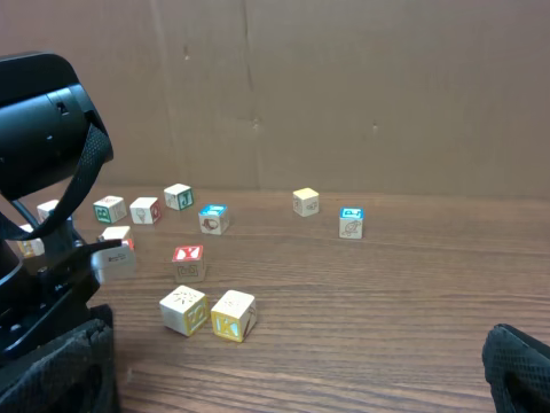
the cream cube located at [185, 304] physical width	4.3 cm
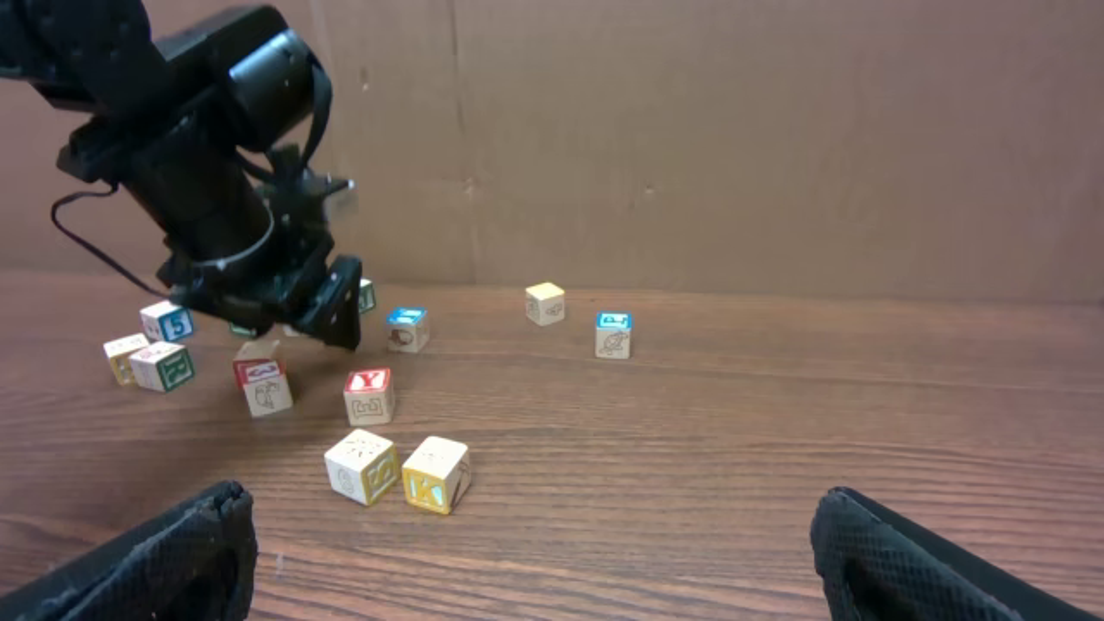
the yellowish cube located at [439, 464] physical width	4.4 cm
